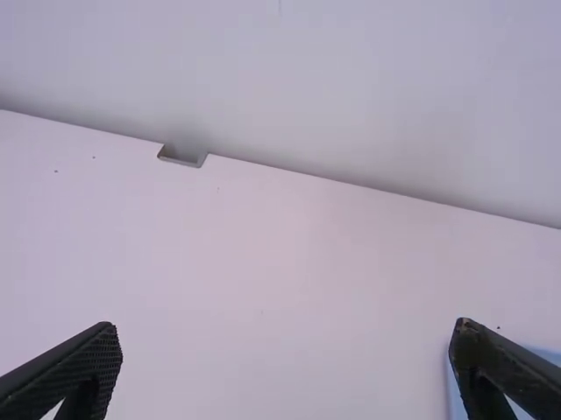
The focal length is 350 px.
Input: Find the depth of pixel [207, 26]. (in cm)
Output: about 37.0 cm
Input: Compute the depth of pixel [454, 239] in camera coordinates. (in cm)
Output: about 42.6 cm
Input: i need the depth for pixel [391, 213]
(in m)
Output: about 0.444 m
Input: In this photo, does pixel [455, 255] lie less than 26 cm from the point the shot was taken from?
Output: no
